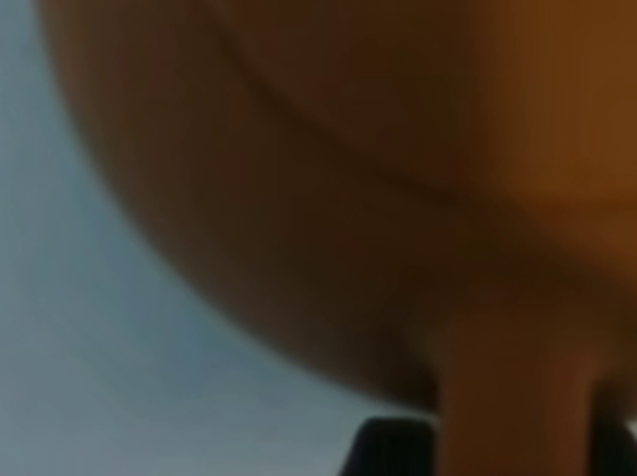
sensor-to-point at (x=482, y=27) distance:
0.106 metres
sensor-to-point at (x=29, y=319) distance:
0.172 metres
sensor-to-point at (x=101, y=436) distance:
0.171 metres
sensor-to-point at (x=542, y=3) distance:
0.105 metres
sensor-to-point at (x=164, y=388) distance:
0.171 metres
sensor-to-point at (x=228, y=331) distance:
0.170 metres
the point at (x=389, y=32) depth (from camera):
0.108 metres
